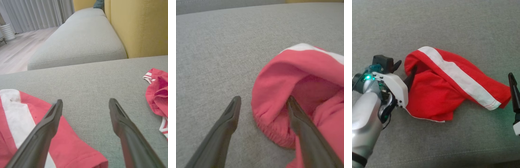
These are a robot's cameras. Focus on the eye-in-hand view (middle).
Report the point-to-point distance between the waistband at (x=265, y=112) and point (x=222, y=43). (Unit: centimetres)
12.7 centimeters
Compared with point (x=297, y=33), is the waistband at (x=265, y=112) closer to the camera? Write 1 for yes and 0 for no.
1
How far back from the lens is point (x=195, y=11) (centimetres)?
34.3 centimeters
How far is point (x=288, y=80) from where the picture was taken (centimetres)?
8.7 centimeters
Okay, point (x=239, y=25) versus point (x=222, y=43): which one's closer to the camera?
Point (x=222, y=43)
